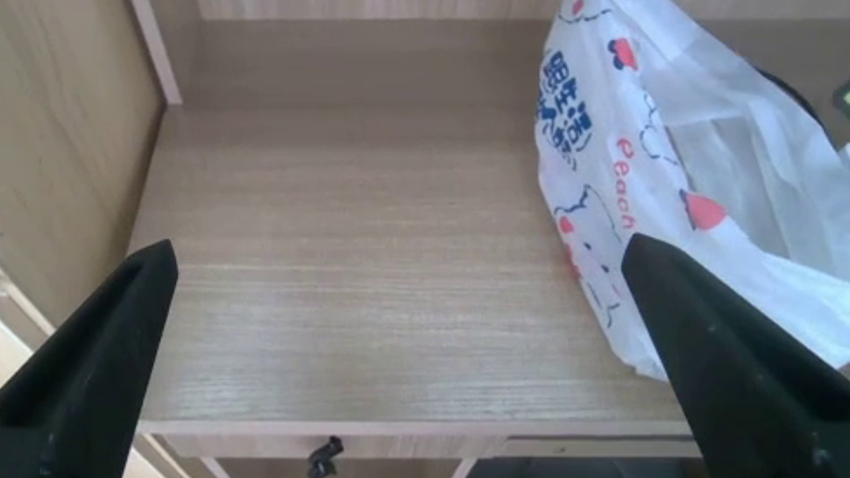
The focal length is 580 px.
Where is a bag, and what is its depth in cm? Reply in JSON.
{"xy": [655, 149], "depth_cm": 36.2}
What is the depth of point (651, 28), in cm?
49.6
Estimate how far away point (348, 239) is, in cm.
47.9
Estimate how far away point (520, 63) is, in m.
0.60
